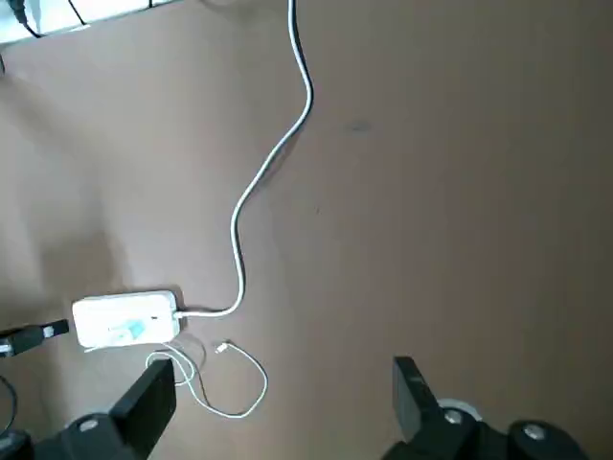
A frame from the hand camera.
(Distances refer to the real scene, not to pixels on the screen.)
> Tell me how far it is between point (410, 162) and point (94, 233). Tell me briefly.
As the crow flies, point (410, 162) to point (94, 233) is 0.573 m.
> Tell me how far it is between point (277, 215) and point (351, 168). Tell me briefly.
As the crow flies, point (277, 215) to point (351, 168) is 0.149 m.
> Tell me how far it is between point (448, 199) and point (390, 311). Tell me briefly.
As the crow flies, point (448, 199) to point (390, 311) is 0.218 m.
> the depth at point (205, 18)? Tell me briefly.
Point (205, 18) lies at roughly 0.604 m from the camera.
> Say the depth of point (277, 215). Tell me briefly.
The depth of point (277, 215) is 0.644 m.
